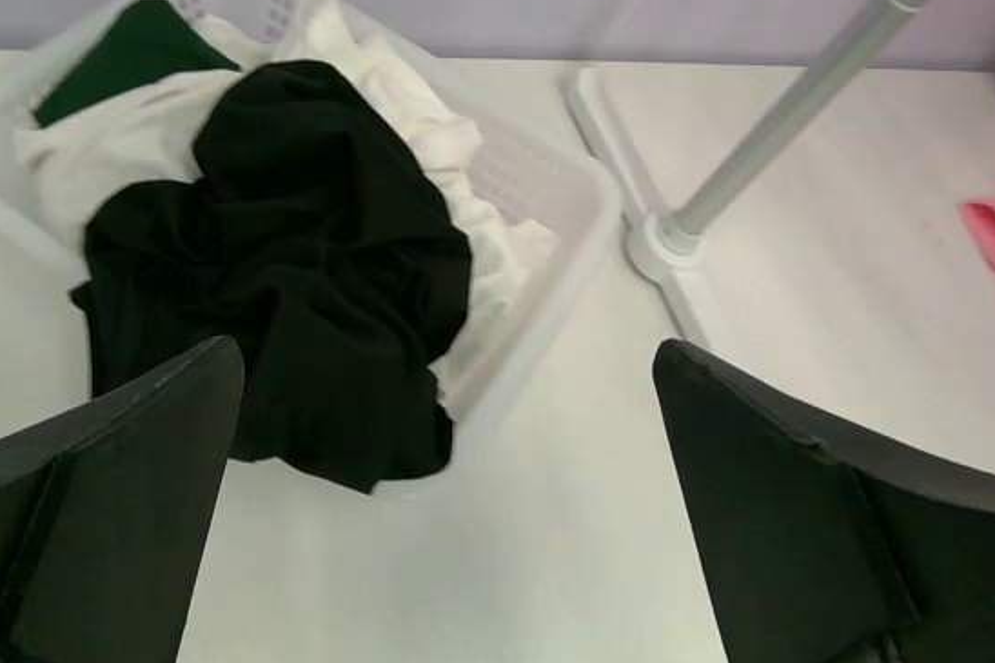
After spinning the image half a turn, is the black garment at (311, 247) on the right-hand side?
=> yes
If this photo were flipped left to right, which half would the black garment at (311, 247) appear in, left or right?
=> right
